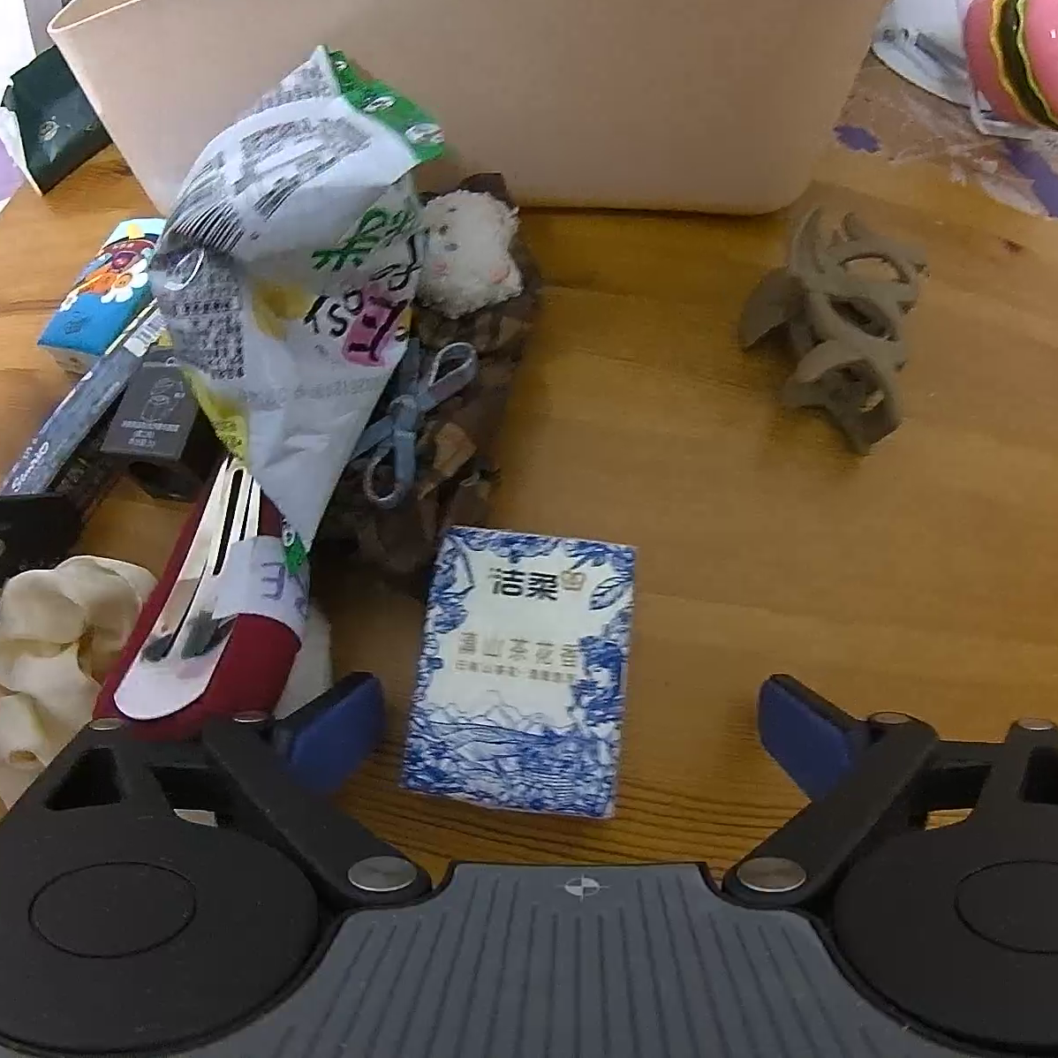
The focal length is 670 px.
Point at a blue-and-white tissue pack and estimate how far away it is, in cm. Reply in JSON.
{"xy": [529, 675], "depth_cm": 13.0}
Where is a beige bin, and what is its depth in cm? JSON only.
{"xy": [480, 61], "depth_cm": 14.3}
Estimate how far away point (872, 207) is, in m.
0.225
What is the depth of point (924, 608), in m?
0.169
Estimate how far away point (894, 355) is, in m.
0.159
